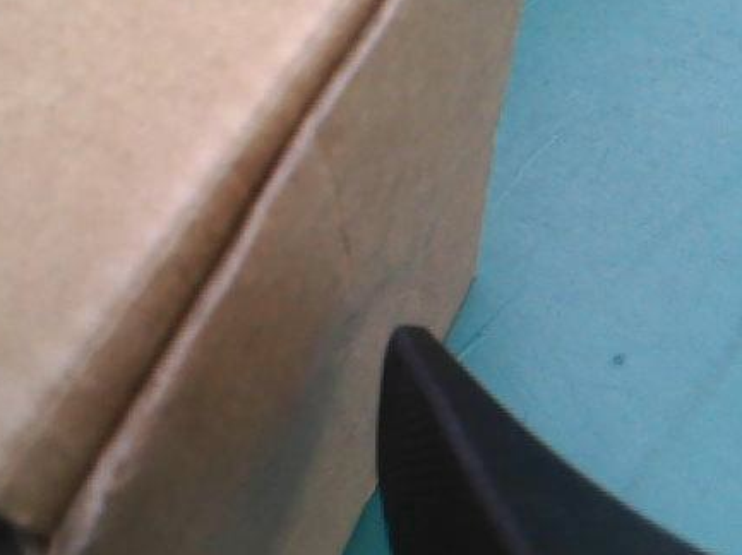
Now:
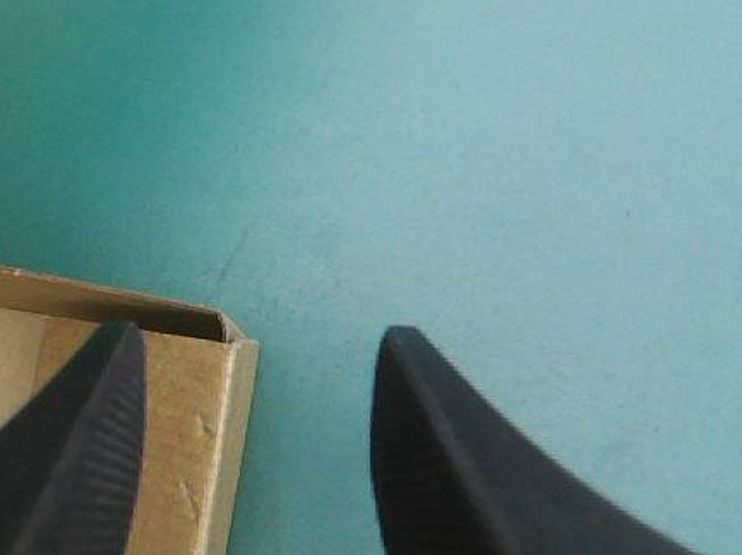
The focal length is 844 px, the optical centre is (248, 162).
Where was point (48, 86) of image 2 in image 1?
out of view
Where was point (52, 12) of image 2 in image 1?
out of view
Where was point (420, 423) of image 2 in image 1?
on the gripper
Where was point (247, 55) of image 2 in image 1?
out of view
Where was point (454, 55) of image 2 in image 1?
out of view
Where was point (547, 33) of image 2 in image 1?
out of view
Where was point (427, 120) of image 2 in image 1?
out of view
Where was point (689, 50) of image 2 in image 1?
out of view
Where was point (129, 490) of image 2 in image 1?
on the gripper
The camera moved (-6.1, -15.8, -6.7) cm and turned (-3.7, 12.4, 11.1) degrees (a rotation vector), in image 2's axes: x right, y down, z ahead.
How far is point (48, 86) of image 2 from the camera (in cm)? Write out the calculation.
Match in image 1: out of view, so can't triangulate
Depth by eye ~ 39.4 cm
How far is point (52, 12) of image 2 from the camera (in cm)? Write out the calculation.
Match in image 1: out of view, so can't triangulate
Depth by eye ~ 40.3 cm
